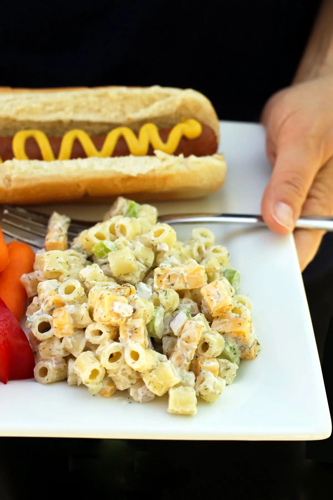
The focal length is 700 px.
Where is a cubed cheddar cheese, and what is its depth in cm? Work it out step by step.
Location: (179, 277)
Opposite edges: (154, 279), (204, 276)
Apparent size = sqrt((204 - 154)**2 + (279 - 276)**2) = 50 px
Physical size ~ 2.7 cm
Distance = focal length * physical size / apparent size = 700 * 2.7 / 50 = 37.8 cm
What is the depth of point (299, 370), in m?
0.35
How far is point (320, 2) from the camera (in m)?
0.55
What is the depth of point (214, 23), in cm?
53.3
